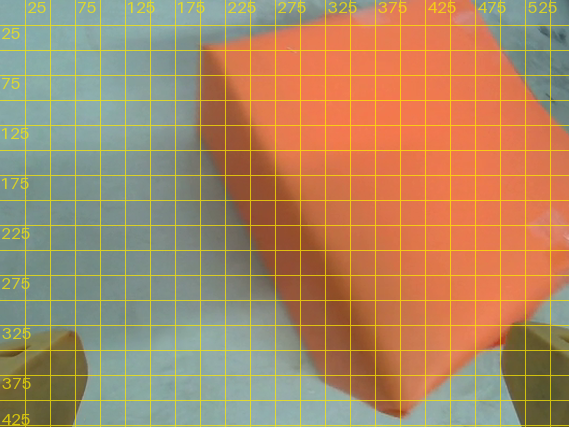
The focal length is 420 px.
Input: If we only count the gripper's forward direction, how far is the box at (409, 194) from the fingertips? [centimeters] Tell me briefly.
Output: Around 7.8 centimeters forward.
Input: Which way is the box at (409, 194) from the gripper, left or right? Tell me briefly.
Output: Pretty sure it's right.
